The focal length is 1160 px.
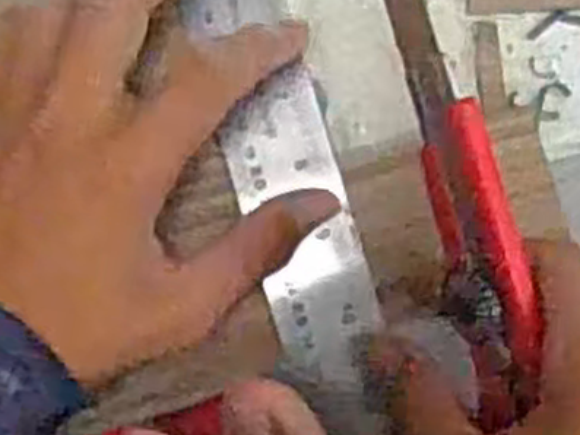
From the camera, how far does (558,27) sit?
0.41 m

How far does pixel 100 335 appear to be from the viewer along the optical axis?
37.0 centimetres

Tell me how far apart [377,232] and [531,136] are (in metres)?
0.07

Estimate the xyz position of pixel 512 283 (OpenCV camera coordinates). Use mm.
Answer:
(64, 20, 334)

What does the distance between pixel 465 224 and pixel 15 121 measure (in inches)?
5.58

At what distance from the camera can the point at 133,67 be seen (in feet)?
1.22

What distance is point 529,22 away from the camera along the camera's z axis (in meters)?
0.41

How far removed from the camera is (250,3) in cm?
41.4

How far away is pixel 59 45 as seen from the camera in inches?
14.54

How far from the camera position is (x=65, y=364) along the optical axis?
14.54 inches

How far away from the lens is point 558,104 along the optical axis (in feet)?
1.34

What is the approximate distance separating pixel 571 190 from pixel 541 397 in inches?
4.17

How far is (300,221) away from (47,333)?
91mm

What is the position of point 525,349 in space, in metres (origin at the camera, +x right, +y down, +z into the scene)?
(0.068, 0.038, 0.332)

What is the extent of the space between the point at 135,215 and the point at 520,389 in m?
0.13

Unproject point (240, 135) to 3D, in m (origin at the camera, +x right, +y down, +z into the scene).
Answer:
(-0.017, -0.029, 0.409)

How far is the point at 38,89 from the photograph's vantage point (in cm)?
36.9

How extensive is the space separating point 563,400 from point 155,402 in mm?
146
